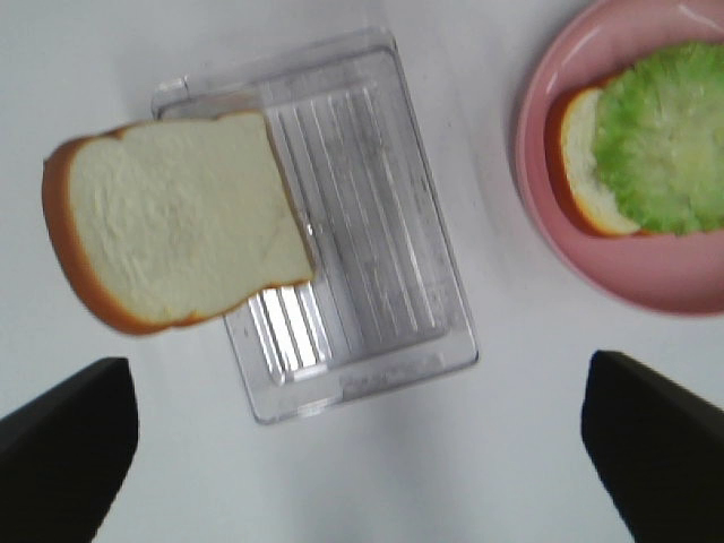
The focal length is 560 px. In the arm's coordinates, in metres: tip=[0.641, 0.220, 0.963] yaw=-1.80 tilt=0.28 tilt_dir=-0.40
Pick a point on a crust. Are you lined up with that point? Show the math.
Crust: at (94, 294)
Spot straight below the gripper: (334, 265)
Error right in the image ≈ -0.102 m
Error up in the image ≈ 0.001 m
Image right, in the arm's axes = (cos(yaw), sin(yaw)) = (cos(-1.80), sin(-1.80)) = (-0.227, -0.974)
Image up, in the arm's axes = (-sin(yaw), cos(yaw)) = (0.974, -0.227)
Move = error right × image right + error up × image up = -0.102 × (-0.227, -0.974) + 0.001 × (0.974, -0.227) = (0.024, 0.099) m
New position = tip + move = (0.641, 0.220) + (0.024, 0.099) = (0.665, 0.319) m
Distance to move = √(0.024² + 0.099²) = 0.102 m
Lined up (within 0.02 m)? 0.102 ≥ 0.02, so no
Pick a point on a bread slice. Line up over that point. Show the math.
Bread slice: at (170, 217)
Spot straight below the gripper: (334, 265)
Error right in the image ≈ -0.079 m
Error up in the image ≈ 0.032 m
Image right, in the arm's axes = (cos(yaw), sin(yaw)) = (cos(-1.80), sin(-1.80)) = (-0.227, -0.974)
Image up, in the arm's axes = (-sin(yaw), cos(yaw)) = (0.974, -0.227)
Move = error right × image right + error up × image up = -0.079 × (-0.227, -0.974) + 0.032 × (0.974, -0.227) = (0.049, 0.070) m
New position = tip + move = (0.641, 0.220) + (0.049, 0.070) = (0.690, 0.290) m
Distance to move = √(0.049² + 0.070²) = 0.085 m
Lined up before moving (within 0.02 m)? 0.085 ≥ 0.02, so no
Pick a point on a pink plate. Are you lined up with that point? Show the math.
Pink plate: at (672, 274)
Spot straight below the gripper: (334, 265)
Error right in the image ≈ 0.211 m
Error up in the image ≈ -0.002 m
Image right, in the arm's axes = (cos(yaw), sin(yaw)) = (cos(-1.80), sin(-1.80)) = (-0.227, -0.974)
Image up, in the arm's axes = (-sin(yaw), cos(yaw)) = (0.974, -0.227)
Move = error right × image right + error up × image up = 0.211 × (-0.227, -0.974) + (-0.002) × (0.974, -0.227) = (-0.050, -0.205) m
New position = tip + move = (0.641, 0.220) + (-0.050, -0.205) = (0.591, 0.015) m
Distance to move = √((-0.050)² + (-0.205)²) = 0.211 m
Lined up (within 0.02 m)? 0.211 ≥ 0.02, so no
